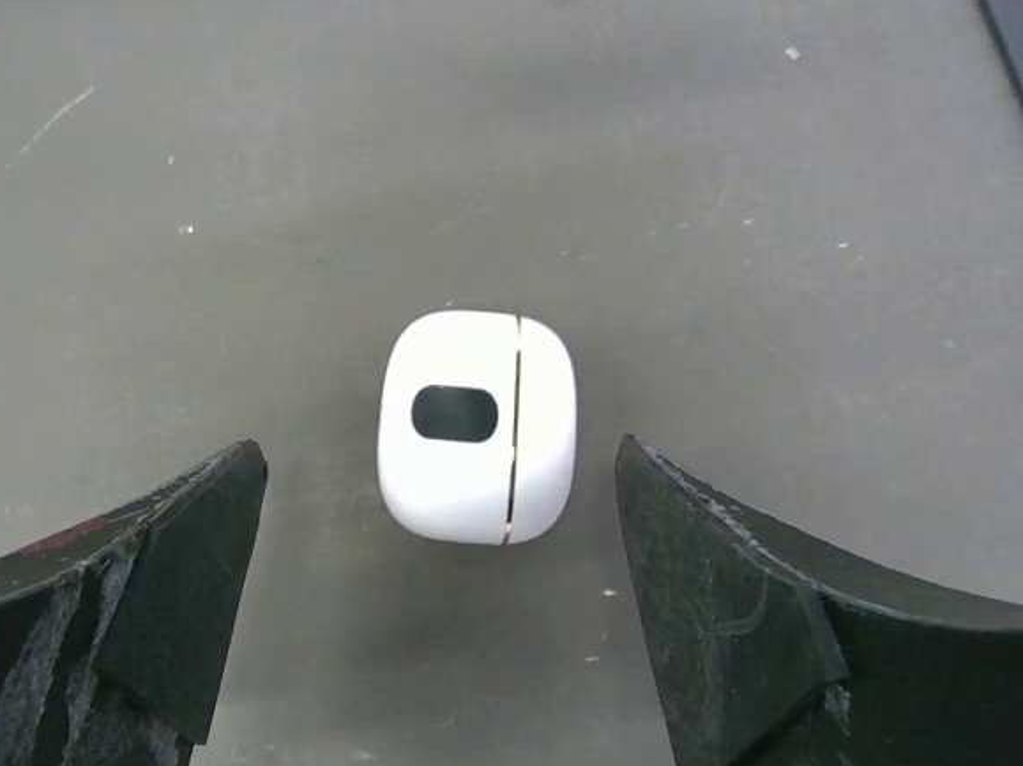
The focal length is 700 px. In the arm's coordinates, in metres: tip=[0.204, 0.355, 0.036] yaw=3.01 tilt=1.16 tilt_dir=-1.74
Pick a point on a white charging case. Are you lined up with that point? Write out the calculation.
White charging case: pixel (479, 387)
Going straight down, the gripper lands at: (440, 461)
Gap right in the image ≈ 0.009 m
Gap up in the image ≈ 0.016 m
Image right, in the arm's axes = (cos(yaw), sin(yaw)) = (cos(3.01), sin(3.01)) = (-0.991, 0.131)
Image up, in the arm's axes = (-sin(yaw), cos(yaw)) = (-0.131, -0.991)
Move = gap right * image right + gap up * image up = 0.009 * (-0.991, 0.131) + 0.016 * (-0.131, -0.991) = (-0.011, -0.015) m
Goal = tip + move = (0.204, 0.355) + (-0.011, -0.015) = (0.193, 0.340) m
Length of the move = sqrt((-0.011)^2 + (-0.015)^2) = 0.019 m
Lined up (within 0.02 m)? 0.019 < 0.02, so yes
